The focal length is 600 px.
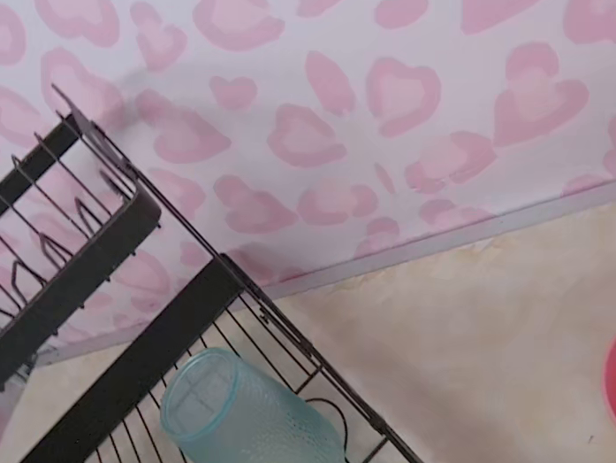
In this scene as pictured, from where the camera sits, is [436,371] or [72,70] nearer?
[436,371]

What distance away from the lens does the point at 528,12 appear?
0.401 metres

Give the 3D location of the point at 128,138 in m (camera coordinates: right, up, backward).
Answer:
(-0.159, 0.075, -0.530)

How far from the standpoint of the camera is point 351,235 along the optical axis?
56.6 centimetres

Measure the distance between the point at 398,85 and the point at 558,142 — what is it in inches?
5.18

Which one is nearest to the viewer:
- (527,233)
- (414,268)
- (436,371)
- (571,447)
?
(571,447)

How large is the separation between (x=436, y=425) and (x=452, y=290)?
4.29 inches

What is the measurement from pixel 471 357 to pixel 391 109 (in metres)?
0.186

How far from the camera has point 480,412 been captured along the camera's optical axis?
396 mm

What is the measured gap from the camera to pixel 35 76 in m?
0.500

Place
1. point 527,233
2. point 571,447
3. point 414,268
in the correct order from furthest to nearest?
point 414,268
point 527,233
point 571,447

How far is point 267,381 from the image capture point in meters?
0.361

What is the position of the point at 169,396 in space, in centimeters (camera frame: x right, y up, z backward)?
(-8.6, -9.7, -36.1)

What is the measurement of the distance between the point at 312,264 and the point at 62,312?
0.337 m

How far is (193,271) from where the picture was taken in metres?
0.645

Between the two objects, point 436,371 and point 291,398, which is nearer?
point 291,398

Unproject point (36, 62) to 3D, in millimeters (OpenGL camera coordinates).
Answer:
(-220, 126, -489)

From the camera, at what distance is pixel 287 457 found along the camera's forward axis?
356mm

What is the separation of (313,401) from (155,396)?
19.3 centimetres

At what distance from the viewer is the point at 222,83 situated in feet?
1.562

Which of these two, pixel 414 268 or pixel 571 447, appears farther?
pixel 414 268

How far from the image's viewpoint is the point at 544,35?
410 mm

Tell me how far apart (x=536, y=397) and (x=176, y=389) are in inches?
9.14
